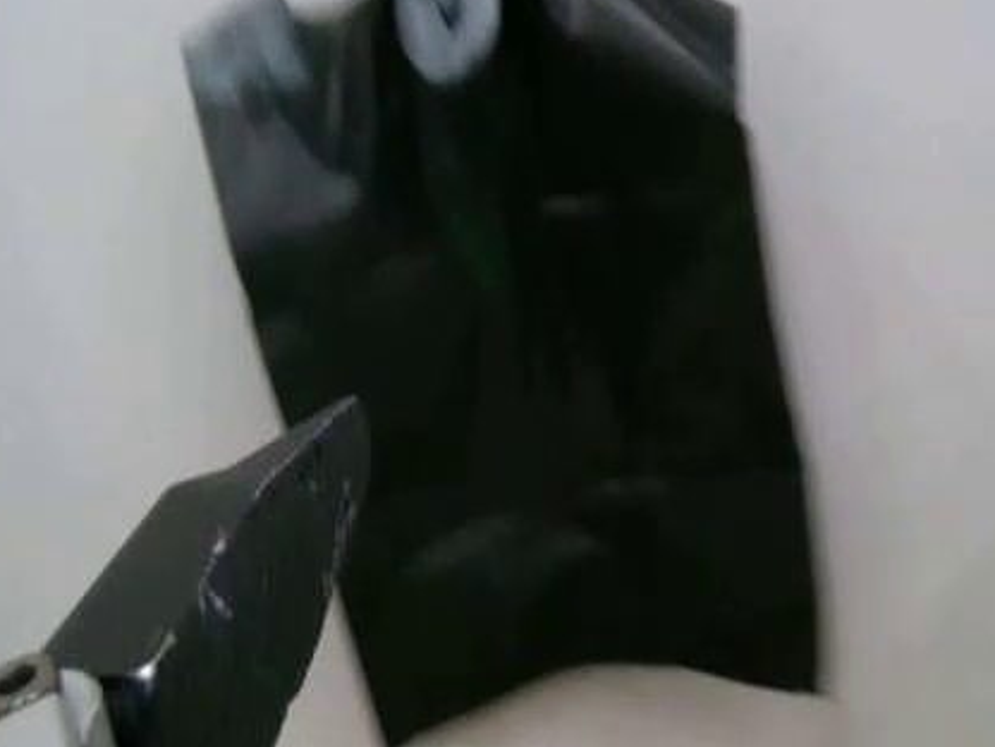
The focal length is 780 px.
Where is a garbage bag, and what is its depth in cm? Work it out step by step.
Position in the image: (484, 171)
Edge pixels: (253, 312), (757, 235)
Size in the image = √((757 − 253)² + (312 − 235)²) = 510 px
Physical size ≈ 26.7 cm
Distance = focal length × physical size / size in the image = 780 × 26.7 / 510 = 40.8 cm
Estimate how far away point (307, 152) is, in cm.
40.5
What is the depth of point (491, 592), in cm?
50.5
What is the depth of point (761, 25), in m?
0.431
